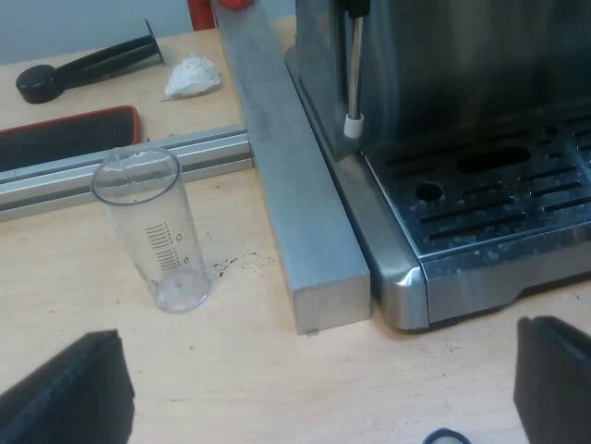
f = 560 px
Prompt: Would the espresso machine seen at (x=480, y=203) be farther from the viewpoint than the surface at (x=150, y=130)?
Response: no

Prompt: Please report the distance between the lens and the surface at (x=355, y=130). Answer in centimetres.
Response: approx. 39.2 centimetres

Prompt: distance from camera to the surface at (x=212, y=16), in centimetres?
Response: approx. 70.2 centimetres

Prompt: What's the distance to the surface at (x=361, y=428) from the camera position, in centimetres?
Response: approx. 33.4 centimetres

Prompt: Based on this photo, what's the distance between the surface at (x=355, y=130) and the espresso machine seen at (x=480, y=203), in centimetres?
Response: approx. 9.9 centimetres

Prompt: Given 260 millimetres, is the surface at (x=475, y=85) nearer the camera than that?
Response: no

